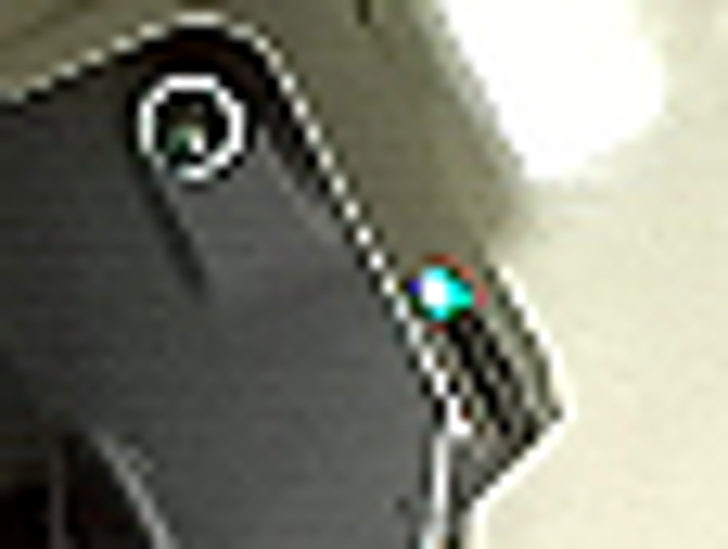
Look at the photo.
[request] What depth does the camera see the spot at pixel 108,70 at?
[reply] 59.2 cm.
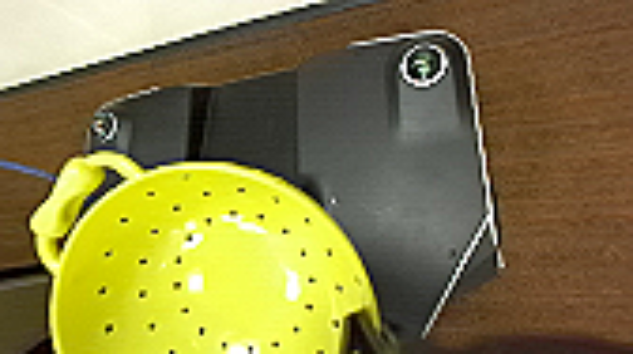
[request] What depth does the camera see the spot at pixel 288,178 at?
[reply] 49.4 cm.
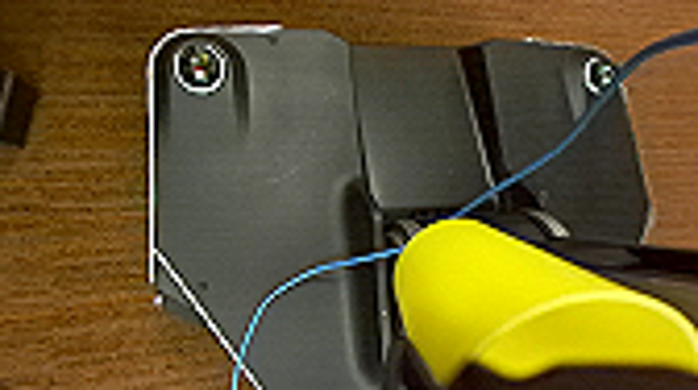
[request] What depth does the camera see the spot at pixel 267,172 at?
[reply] 41.3 cm.
